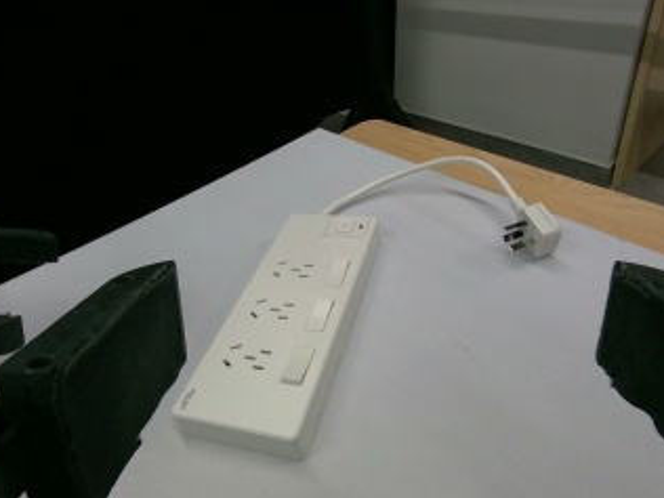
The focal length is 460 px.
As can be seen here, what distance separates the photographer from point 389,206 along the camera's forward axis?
0.459 meters

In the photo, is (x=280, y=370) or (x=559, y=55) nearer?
(x=280, y=370)

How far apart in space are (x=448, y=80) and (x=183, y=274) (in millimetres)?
1429

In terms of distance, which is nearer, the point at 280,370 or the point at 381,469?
the point at 381,469

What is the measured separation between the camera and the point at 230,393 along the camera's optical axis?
0.945 feet

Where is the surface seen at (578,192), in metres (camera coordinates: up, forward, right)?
(0.058, 0.456, 0.252)

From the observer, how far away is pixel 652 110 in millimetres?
1303

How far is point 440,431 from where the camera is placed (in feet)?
0.882

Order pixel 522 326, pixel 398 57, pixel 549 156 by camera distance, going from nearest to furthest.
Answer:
pixel 522 326
pixel 549 156
pixel 398 57

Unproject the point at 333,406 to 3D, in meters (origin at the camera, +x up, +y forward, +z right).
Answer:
(-0.102, 0.295, 0.001)

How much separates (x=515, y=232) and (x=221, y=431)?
26.6cm

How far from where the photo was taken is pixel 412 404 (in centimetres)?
28.6

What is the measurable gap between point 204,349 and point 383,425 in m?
0.151

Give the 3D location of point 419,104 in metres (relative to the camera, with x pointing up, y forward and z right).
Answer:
(0.555, 1.734, 0.335)

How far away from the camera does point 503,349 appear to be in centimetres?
30.4

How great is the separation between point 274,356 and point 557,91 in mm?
1382

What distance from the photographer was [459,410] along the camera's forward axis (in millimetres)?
277

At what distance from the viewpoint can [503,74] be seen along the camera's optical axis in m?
1.444

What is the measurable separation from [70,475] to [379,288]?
31.9 centimetres

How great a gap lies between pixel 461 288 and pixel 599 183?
131.4 cm

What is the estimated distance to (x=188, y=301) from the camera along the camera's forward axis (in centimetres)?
40.0

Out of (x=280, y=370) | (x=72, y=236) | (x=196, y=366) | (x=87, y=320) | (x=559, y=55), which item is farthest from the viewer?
(x=559, y=55)

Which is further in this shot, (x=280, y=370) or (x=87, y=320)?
(x=280, y=370)
